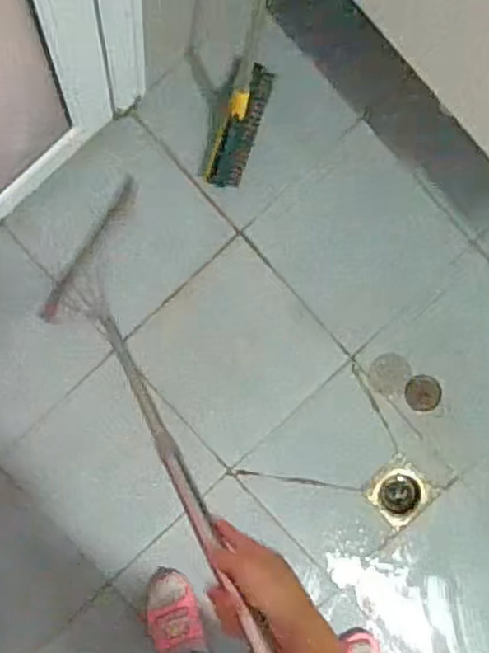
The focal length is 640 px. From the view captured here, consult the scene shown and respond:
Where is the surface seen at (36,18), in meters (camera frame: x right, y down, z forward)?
(-0.244, -0.352, 0.795)

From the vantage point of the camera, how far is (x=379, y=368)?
1.221 metres

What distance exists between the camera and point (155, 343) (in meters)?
1.171

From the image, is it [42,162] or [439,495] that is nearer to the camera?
[42,162]

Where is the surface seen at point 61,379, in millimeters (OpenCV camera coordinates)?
(-337, 98, 1160)

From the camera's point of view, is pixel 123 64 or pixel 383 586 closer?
pixel 123 64

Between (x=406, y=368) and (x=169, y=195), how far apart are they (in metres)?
0.539

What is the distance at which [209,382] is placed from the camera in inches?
46.73

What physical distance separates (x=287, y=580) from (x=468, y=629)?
89.6 centimetres

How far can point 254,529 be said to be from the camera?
45.70 inches

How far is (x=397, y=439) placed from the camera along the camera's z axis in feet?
3.988

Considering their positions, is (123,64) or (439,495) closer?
(123,64)

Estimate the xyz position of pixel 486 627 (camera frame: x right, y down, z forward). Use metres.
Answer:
(0.471, 0.583, 1.222)

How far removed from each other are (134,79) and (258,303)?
1.388 ft

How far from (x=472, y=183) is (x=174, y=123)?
1.774 ft

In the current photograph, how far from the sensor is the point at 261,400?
1.194m

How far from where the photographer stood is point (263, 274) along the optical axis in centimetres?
119.5

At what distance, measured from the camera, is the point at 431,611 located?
3.937 feet

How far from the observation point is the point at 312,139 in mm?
1261

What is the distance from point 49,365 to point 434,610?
2.834 feet

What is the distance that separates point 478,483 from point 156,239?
75.9 centimetres
